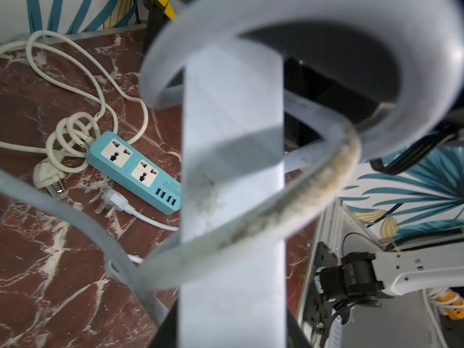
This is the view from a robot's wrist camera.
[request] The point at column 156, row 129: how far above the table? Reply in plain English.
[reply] The point at column 156, row 129 is 0 millimeters above the table.
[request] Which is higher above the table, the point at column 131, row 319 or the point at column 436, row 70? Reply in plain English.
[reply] Of the point at column 131, row 319 and the point at column 436, row 70, the point at column 436, row 70 is higher.
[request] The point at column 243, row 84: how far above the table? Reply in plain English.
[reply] Relative to the table, the height of the point at column 243, row 84 is 328 millimeters.
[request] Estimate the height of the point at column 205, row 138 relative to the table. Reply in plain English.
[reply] Relative to the table, the height of the point at column 205, row 138 is 316 millimeters.
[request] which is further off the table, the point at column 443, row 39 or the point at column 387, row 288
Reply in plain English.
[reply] The one that's higher is the point at column 443, row 39.
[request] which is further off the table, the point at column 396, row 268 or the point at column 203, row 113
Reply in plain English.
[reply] Of the point at column 396, row 268 and the point at column 203, row 113, the point at column 203, row 113 is higher.
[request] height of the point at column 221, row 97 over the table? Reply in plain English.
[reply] Relative to the table, the height of the point at column 221, row 97 is 323 millimeters.
